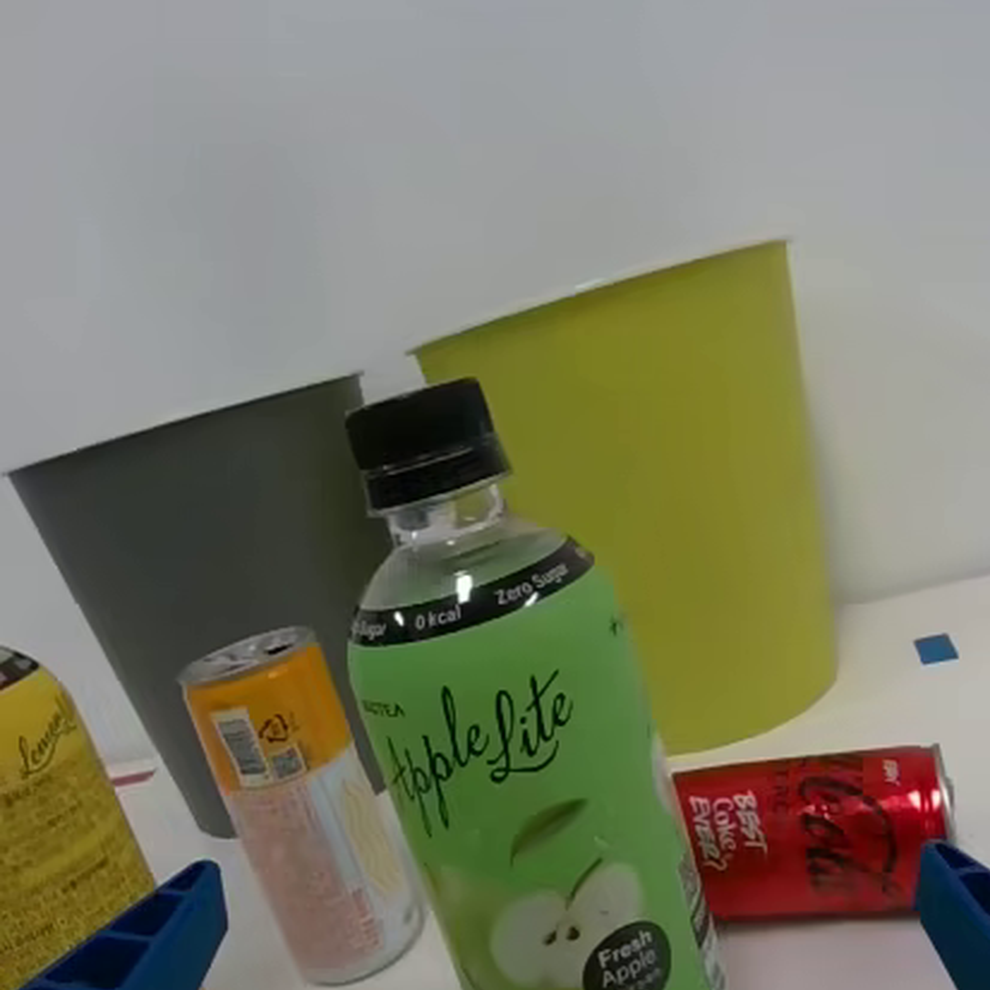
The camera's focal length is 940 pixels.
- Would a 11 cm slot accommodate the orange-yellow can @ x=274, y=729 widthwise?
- Yes
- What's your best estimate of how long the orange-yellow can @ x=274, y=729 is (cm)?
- 13.9 cm
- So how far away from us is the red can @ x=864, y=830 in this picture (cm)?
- 30.0 cm
